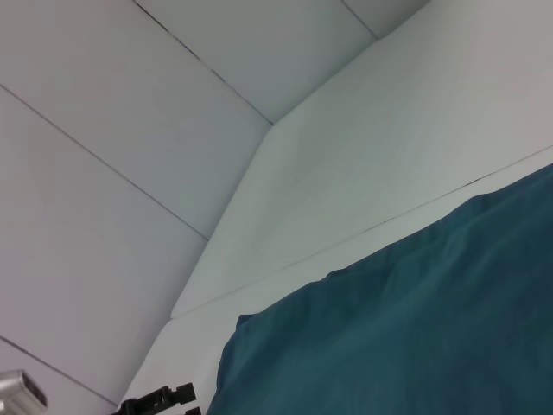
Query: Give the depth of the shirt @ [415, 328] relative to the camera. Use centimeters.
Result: 43.6 cm
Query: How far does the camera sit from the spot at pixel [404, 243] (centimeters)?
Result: 52.9 cm
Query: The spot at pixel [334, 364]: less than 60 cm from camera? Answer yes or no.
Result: Yes
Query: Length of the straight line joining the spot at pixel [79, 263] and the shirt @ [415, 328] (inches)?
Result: 29.3 in
